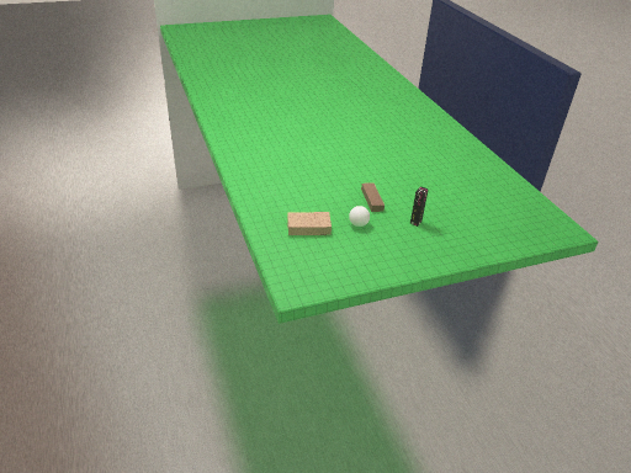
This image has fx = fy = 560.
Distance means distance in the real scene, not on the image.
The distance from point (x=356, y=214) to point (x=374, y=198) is 0.098 m.
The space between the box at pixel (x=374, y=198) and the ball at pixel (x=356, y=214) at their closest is 0.034 m.
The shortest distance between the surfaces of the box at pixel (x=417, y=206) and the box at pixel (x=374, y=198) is 0.065 m.
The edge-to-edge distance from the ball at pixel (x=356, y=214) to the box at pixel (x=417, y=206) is 0.088 m.
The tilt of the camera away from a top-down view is 52 deg.
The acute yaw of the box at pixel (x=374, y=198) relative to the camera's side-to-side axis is 79 deg.
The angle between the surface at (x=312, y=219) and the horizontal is 1 deg.
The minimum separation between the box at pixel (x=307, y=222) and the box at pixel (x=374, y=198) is 0.099 m.
